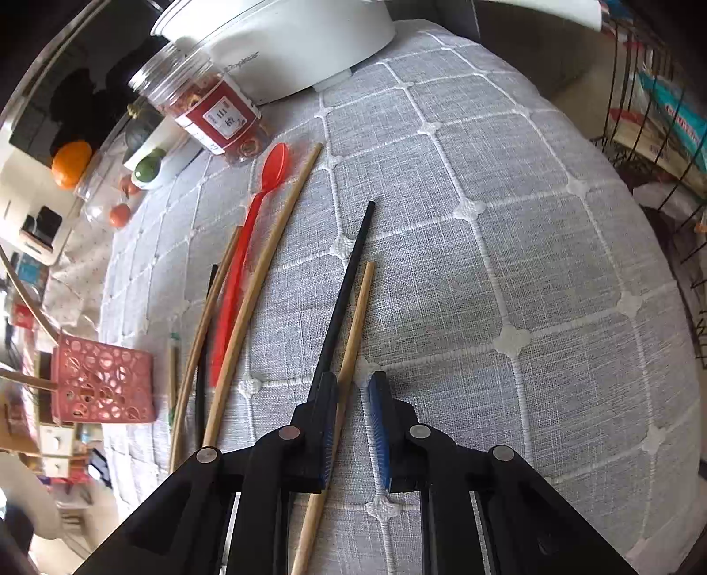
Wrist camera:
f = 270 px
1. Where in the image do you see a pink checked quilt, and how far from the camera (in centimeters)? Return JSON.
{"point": null, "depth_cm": null}
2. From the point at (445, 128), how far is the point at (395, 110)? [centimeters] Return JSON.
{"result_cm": 4.7}
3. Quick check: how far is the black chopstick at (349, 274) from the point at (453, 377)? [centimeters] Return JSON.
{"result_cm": 7.2}
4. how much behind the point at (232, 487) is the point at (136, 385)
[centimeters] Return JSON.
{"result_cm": 11.1}
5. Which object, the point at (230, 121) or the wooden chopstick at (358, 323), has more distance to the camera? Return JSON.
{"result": "point at (230, 121)"}
